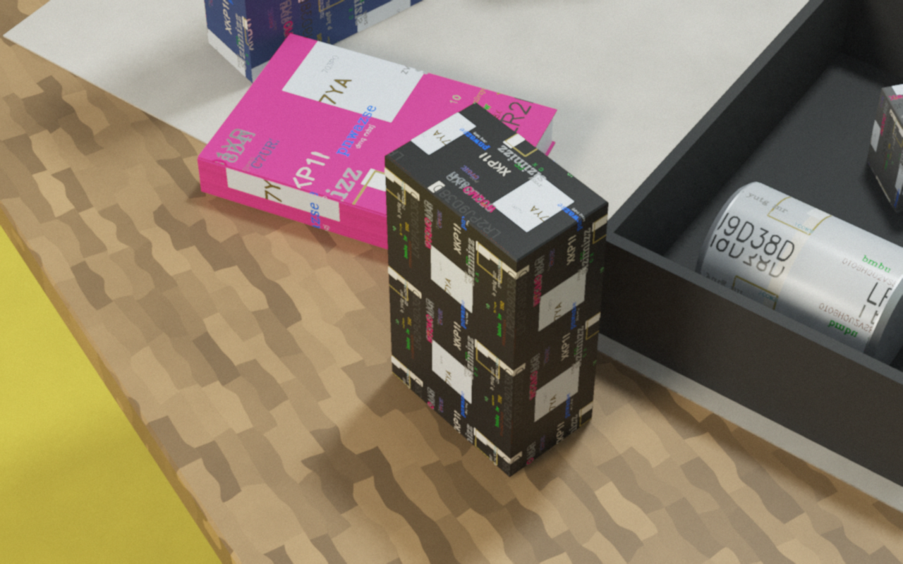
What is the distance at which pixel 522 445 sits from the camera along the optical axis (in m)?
1.052

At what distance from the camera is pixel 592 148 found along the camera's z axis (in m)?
1.237

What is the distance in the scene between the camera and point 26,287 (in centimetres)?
209.0

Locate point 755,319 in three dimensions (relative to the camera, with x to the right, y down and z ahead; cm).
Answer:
(15.9, 2.0, 104.5)

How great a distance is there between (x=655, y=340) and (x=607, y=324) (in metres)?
0.031

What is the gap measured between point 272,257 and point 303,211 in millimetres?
34

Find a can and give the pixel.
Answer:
(808, 268)

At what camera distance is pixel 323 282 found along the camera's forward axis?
1162 millimetres

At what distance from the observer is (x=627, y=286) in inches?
42.97

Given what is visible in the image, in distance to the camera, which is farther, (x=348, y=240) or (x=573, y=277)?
(x=348, y=240)

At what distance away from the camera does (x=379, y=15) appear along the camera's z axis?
1315 mm

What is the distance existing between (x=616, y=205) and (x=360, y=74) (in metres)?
0.180

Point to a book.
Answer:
(339, 135)

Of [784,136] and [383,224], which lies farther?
[784,136]

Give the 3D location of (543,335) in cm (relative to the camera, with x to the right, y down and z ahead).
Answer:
(4.6, 2.7, 100.0)

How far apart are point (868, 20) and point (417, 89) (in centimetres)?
29.0

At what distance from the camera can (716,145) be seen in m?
1.165

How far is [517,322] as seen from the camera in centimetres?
97.5

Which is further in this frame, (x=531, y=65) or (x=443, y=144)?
(x=531, y=65)
